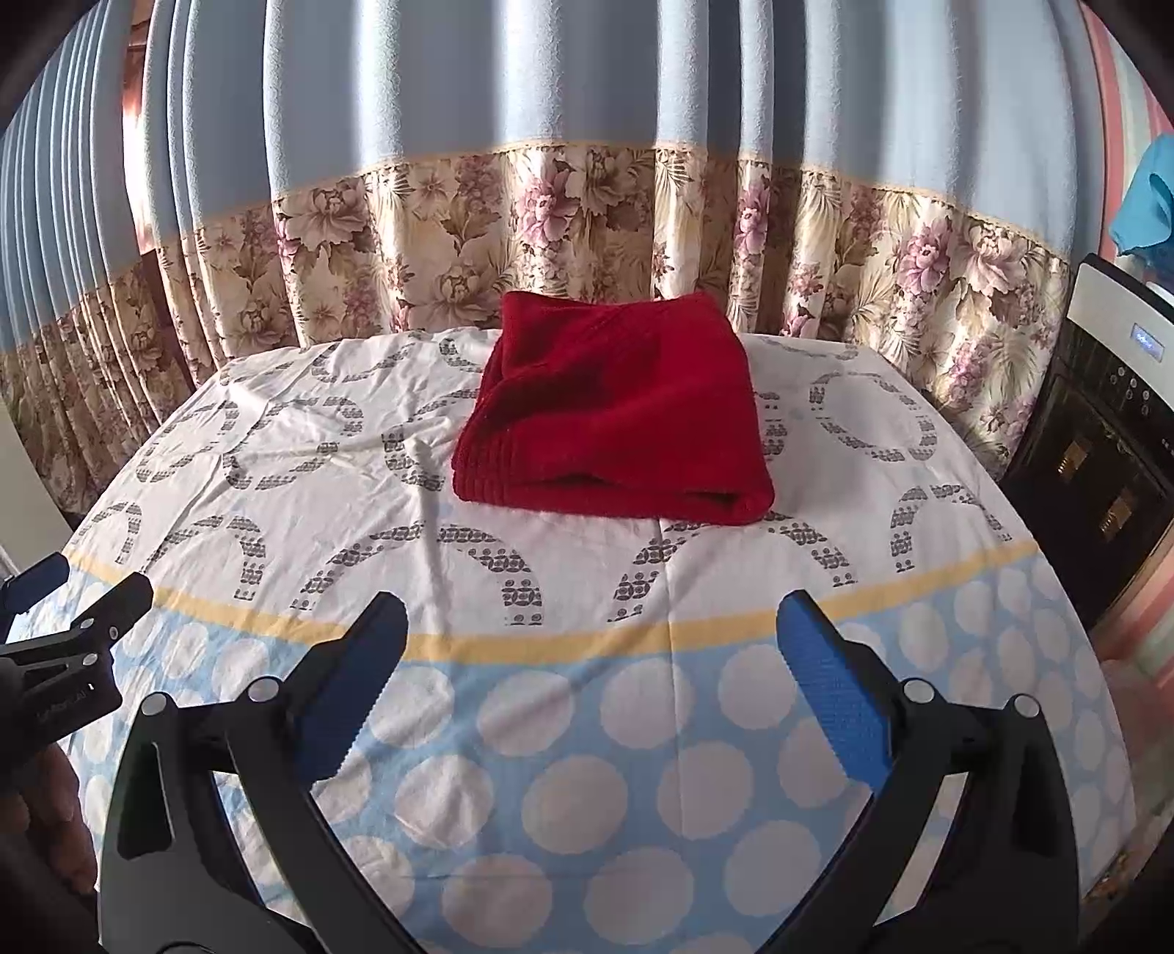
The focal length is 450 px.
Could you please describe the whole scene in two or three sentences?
A folded red knit item lies on a surface covered with a white, yellow and blue cloth patterned with rings and dots. Behind it hang blue curtains with a floral lower section, and a dark appliance-like object stands on the right. Black gripper jaws with blue pads are in the foreground, with part of another gripper and a hand at the left edge.

What's the range from the camera to the red knit garment at 613,419?
Approximately 29.0 cm.

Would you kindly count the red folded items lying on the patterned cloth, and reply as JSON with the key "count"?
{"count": 1}

40 cm wide hole, the red knit garment at 613,419 pass or not
Write 1 for yes and 0 for no.
1

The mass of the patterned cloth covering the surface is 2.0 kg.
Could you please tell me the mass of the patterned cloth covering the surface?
2.0 kg

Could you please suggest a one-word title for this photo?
Laundry

